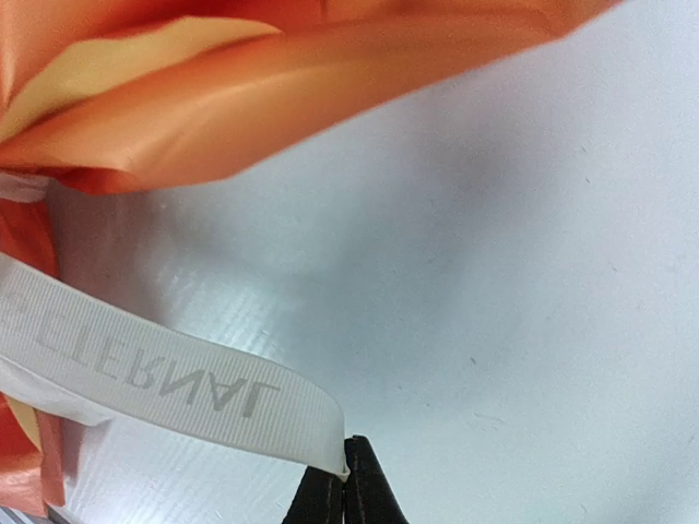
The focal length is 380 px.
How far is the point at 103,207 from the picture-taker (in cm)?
13.0

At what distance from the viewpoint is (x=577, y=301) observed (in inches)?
5.44

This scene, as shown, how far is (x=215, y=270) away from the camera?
133 mm

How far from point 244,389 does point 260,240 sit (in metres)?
0.068

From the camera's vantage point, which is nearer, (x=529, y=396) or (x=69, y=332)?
(x=69, y=332)

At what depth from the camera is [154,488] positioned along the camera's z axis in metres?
0.142

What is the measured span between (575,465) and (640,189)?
13.9cm

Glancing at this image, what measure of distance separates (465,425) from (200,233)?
13.1 cm

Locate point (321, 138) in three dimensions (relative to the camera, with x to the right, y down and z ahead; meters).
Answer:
(-0.007, -0.045, 0.130)

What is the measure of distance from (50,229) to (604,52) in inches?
10.38

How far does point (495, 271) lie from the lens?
0.446 ft

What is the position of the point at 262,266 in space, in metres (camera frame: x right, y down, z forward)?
(-0.028, 0.002, 0.134)

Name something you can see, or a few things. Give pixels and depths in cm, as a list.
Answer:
- ribbon (163,377): 7.2 cm

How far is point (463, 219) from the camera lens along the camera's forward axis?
134 mm

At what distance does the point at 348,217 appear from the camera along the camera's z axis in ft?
0.436

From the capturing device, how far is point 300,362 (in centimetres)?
13.7

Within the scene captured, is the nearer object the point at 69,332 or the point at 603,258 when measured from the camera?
the point at 69,332
